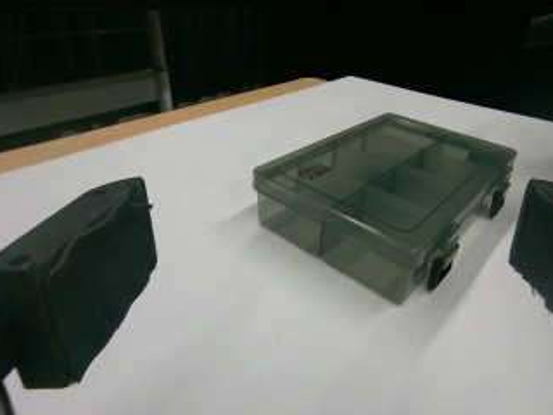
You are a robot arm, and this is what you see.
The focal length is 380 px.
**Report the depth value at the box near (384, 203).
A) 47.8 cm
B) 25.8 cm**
B

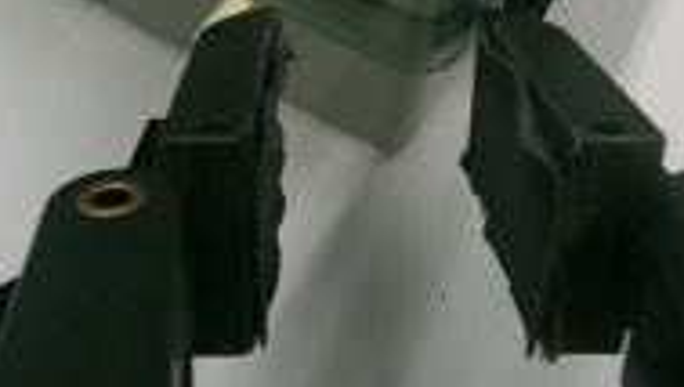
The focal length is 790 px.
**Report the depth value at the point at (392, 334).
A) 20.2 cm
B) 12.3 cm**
B

